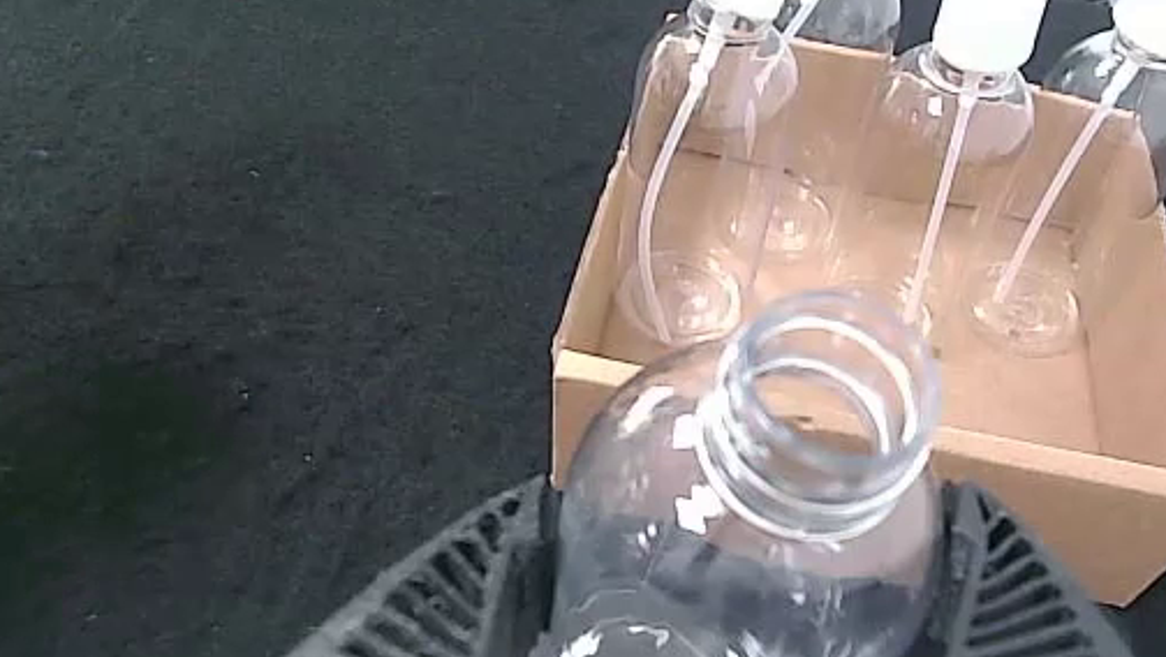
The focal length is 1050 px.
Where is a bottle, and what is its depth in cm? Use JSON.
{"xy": [746, 554], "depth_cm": 11.5}
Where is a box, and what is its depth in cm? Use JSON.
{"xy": [1137, 489], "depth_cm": 23.7}
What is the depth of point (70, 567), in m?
0.25
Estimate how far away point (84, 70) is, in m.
0.35
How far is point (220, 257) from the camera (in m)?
0.31
